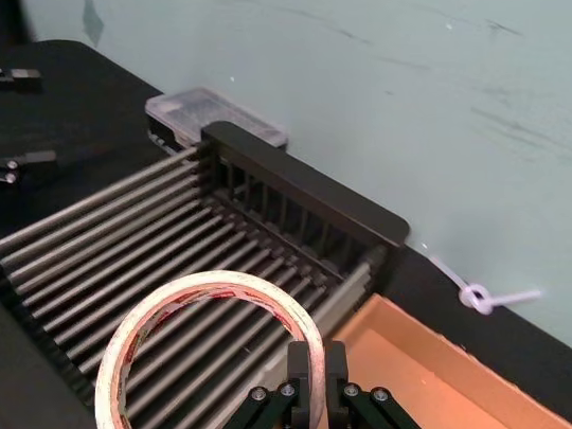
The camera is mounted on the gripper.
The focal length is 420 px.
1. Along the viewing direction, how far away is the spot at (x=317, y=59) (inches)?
16.0 in
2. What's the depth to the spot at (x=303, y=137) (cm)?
46.7 cm
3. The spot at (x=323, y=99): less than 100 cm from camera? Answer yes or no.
yes
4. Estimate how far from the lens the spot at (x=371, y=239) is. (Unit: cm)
31.2 cm
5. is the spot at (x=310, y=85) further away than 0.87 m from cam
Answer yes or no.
no
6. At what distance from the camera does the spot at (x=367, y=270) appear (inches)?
11.5 in
